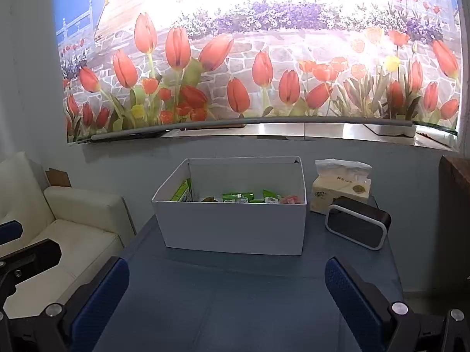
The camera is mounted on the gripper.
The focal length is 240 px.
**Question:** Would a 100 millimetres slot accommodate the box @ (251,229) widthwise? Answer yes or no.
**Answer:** No.

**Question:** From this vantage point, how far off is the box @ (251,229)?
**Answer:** Around 420 millimetres.

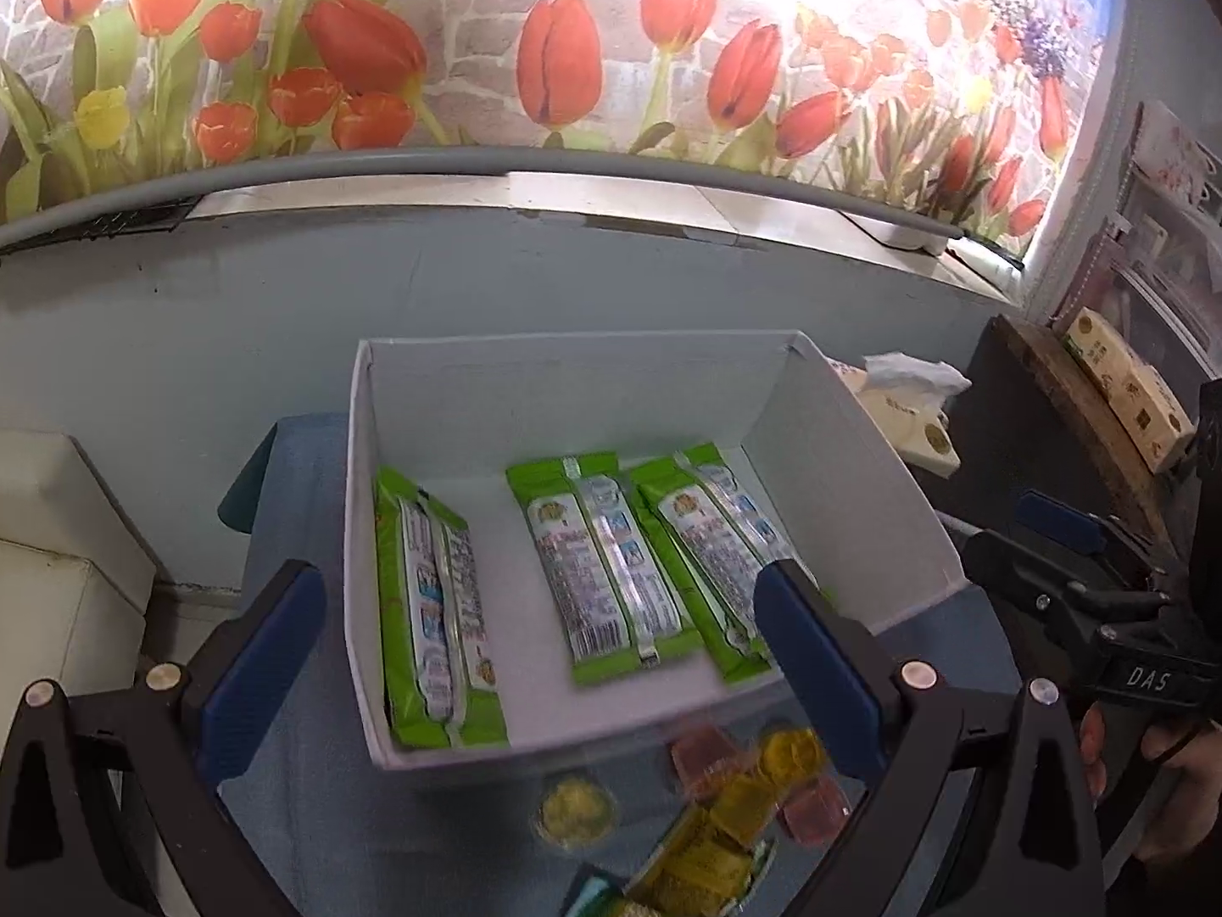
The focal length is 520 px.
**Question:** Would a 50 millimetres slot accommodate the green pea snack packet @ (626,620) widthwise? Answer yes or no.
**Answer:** No.

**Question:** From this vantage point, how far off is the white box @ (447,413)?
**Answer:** Around 305 millimetres.

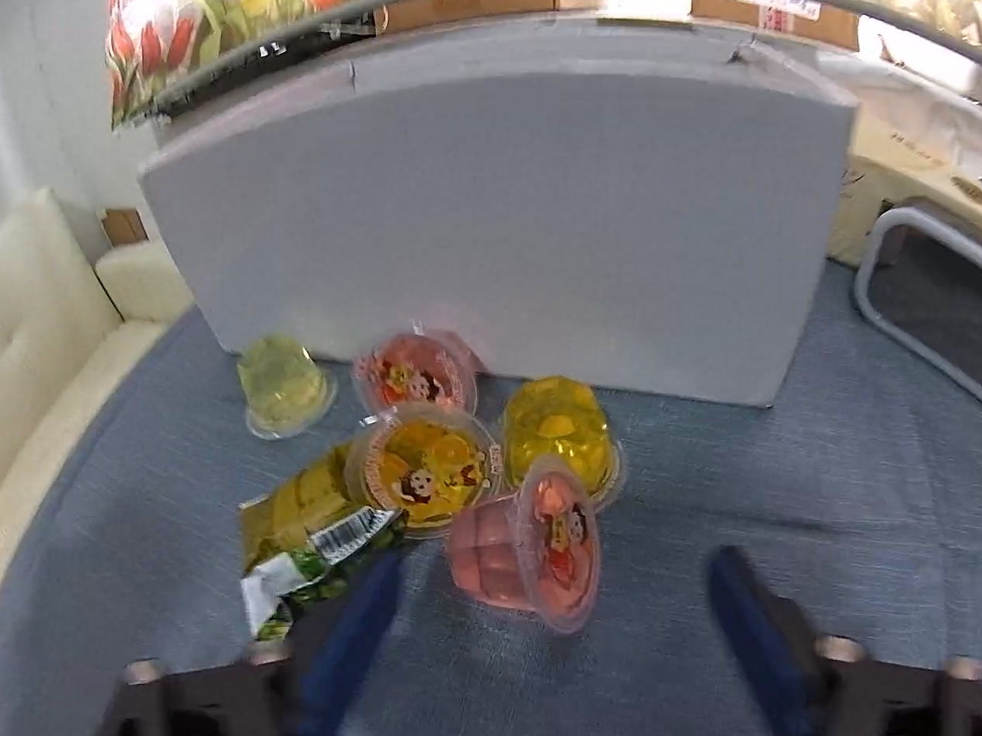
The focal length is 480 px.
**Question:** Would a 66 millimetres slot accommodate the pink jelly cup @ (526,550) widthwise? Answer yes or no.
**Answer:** Yes.

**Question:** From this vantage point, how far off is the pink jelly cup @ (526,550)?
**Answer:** Around 108 millimetres.

